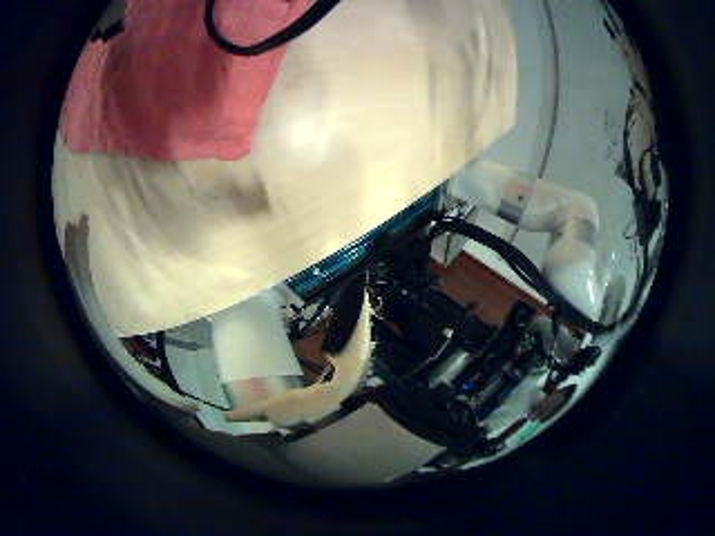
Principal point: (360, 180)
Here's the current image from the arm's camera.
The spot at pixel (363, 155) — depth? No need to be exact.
14 cm.
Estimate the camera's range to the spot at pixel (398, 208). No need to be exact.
20 cm.
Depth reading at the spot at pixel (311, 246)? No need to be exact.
15 cm.
